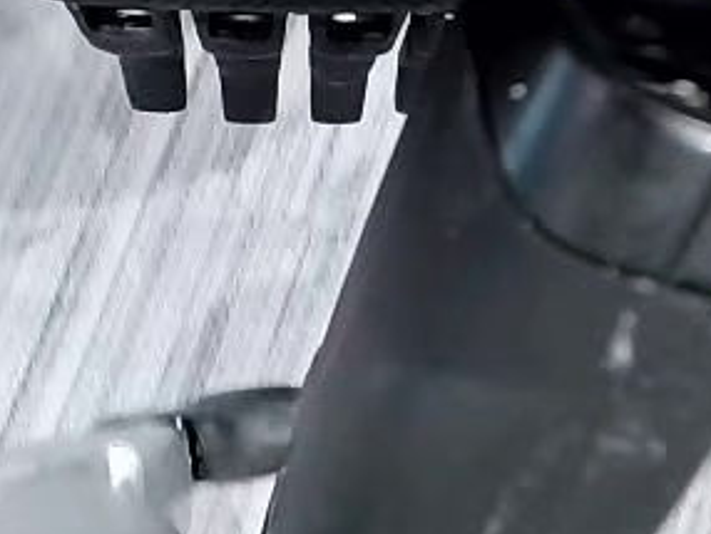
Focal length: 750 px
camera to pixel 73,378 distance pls 57.5 centimetres
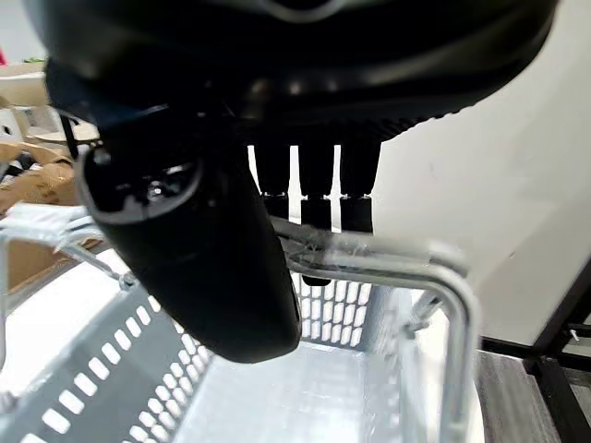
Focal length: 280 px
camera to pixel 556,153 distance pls 50.7 centimetres
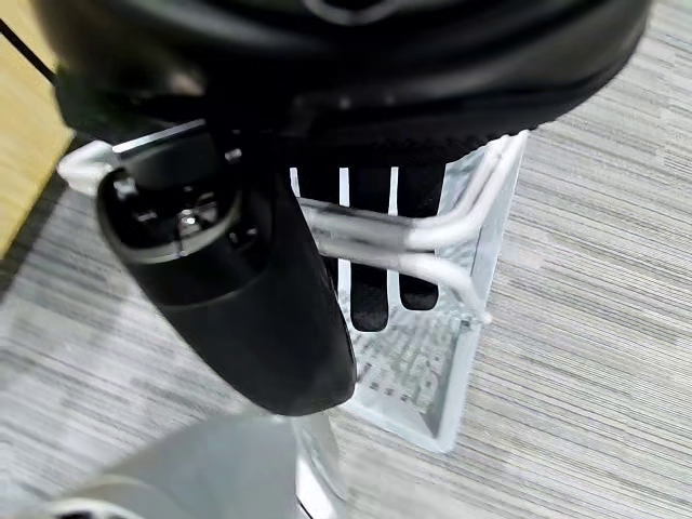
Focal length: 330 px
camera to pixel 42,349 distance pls 59.6 centimetres
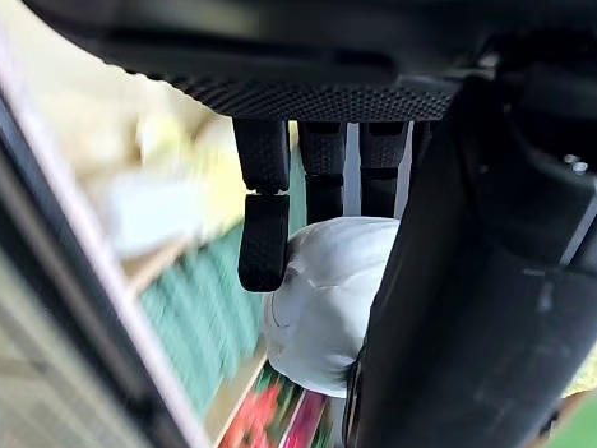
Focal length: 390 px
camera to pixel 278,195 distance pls 15.0 centimetres
